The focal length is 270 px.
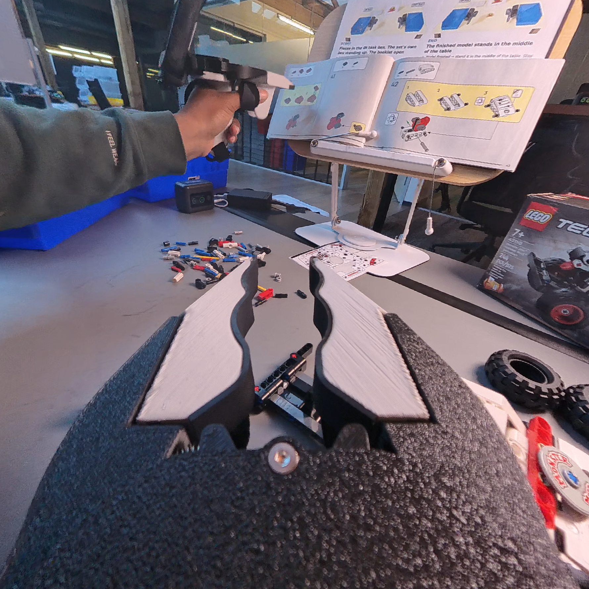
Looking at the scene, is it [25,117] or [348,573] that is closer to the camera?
[348,573]

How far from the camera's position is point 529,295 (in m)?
0.361

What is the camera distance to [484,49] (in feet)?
1.103

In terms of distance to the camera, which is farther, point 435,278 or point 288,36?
point 288,36

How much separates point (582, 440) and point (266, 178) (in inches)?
179.36

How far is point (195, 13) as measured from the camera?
302 mm

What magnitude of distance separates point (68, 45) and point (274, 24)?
3.642 meters

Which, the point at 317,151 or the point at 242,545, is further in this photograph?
the point at 317,151

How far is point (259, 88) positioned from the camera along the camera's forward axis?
14.93 inches

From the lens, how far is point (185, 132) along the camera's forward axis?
35.0 centimetres

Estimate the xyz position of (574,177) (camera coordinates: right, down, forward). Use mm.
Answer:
(1204, -509, 1174)

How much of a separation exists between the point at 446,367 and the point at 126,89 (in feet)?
21.204

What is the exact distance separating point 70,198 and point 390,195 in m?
2.068

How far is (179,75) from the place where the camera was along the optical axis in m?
0.331

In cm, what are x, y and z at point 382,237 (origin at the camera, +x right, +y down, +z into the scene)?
(17.7, -11.7, 54.5)

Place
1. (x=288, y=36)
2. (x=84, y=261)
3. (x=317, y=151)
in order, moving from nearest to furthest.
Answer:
1. (x=84, y=261)
2. (x=317, y=151)
3. (x=288, y=36)

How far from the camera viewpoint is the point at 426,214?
3426mm

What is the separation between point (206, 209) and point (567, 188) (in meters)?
1.563

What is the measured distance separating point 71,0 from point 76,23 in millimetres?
298

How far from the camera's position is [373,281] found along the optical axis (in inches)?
16.04

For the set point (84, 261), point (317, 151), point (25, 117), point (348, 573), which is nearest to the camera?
point (348, 573)

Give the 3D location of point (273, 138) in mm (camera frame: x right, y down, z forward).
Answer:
(-39, -287, 477)

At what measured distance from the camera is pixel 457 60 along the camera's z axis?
13.60 inches
